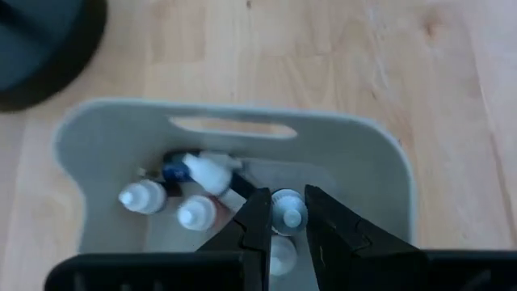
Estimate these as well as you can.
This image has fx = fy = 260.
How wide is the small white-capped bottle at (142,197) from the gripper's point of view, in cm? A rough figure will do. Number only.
2
